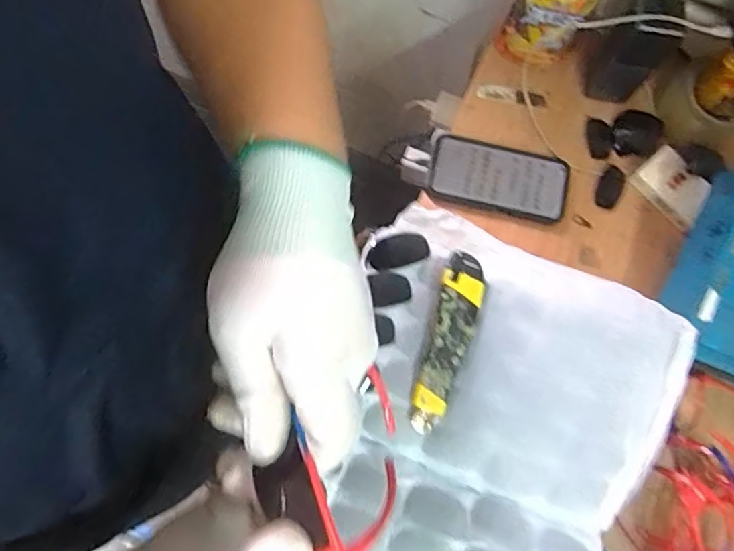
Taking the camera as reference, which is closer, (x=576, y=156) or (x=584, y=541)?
(x=584, y=541)

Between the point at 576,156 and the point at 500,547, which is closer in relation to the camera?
the point at 500,547

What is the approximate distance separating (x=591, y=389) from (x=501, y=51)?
16.62 inches

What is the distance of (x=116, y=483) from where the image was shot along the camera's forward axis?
28.9 cm

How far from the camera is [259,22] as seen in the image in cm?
27.0

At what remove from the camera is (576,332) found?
48.1cm

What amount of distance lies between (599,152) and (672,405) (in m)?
0.347

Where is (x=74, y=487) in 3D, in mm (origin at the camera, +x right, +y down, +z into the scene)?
(-154, 111, 281)

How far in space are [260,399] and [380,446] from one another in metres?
0.281

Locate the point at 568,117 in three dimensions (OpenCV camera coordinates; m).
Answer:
(0.251, -0.197, 0.674)

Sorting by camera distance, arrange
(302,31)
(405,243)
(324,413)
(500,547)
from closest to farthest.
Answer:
(324,413)
(302,31)
(500,547)
(405,243)

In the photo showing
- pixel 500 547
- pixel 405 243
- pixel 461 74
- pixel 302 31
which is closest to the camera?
pixel 302 31

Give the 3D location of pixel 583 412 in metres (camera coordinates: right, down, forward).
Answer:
(0.188, 0.119, 0.469)

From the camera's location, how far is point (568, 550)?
1.512 ft

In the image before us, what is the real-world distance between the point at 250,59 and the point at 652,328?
0.388 m

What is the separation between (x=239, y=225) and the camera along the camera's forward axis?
0.243m

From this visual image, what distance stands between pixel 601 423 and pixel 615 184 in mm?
310

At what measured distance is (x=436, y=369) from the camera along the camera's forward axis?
0.469 meters

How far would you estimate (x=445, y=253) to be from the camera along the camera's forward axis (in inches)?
19.93

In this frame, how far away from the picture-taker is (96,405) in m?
0.266

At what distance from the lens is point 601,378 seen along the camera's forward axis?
470 millimetres

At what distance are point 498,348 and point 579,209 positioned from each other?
0.249 m

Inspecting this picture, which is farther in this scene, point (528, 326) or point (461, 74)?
point (461, 74)
